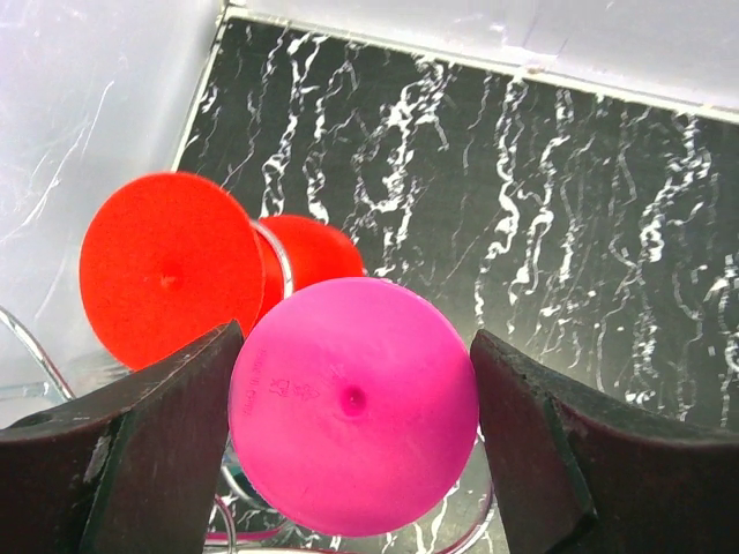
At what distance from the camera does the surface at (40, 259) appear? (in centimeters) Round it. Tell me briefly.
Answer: The surface at (40, 259) sits 40cm from the camera.
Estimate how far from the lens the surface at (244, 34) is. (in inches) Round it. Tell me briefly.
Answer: The estimated depth of the surface at (244, 34) from the camera is 22in.
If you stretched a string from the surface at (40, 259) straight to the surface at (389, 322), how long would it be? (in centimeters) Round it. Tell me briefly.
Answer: The 3D distance between the surface at (40, 259) and the surface at (389, 322) comes to 39cm.
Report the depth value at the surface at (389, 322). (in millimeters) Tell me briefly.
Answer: The camera sees the surface at (389, 322) at a depth of 142mm.
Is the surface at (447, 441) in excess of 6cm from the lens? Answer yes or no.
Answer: yes
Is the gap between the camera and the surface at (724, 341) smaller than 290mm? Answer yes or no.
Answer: no
